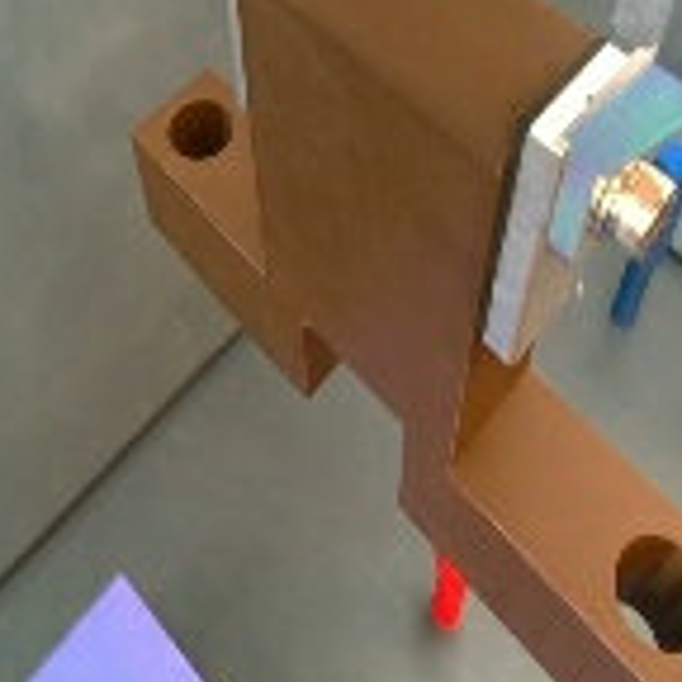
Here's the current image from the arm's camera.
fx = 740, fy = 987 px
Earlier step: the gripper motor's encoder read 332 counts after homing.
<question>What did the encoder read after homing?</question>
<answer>The encoder read 332 counts after homing.</answer>
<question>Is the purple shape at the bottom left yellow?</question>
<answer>No, it's light purple.</answer>
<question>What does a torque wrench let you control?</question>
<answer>How tightly a fastener is turned</answer>
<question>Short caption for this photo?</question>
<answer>Brown bracket with holes above a grey surface</answer>
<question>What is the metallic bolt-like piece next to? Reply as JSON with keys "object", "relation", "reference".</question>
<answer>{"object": "metallic bolt-like piece", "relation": "next to", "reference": "pale flat plate"}</answer>
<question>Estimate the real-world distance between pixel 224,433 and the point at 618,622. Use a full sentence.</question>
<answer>The real-world distance between pixel 224,433 and the point at 618,622 is approximately 11.7 in.</answer>
